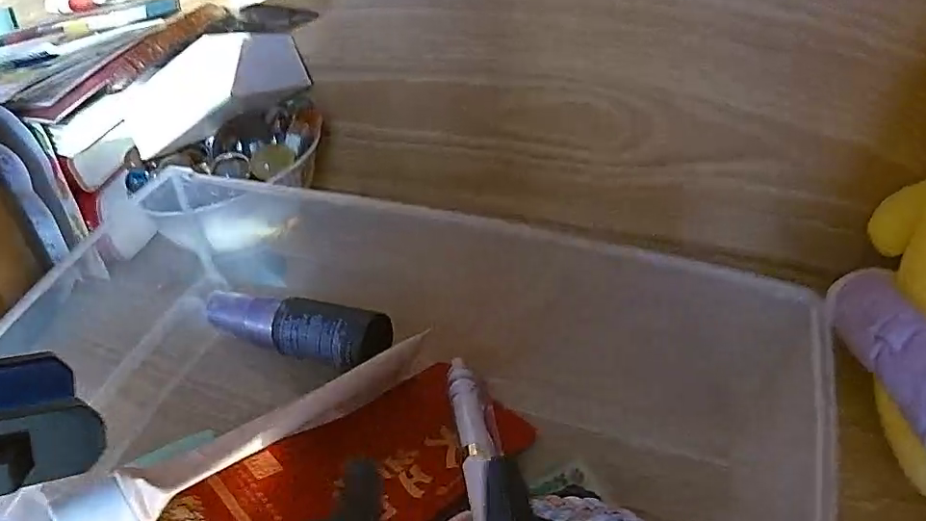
How do I get the purple-and-black bottle near (298, 327) to the location of the pale cream tube near (244, 445)? Answer in camera directions: left/right, up/down, forward/back. Use meters.
Answer:
0.009 m to the left, 0.038 m down and 0.046 m back
Fingers open to 0.01 m. Is the purple-and-black bottle too wide for them? Answer yes or no.
Answer:
Yes
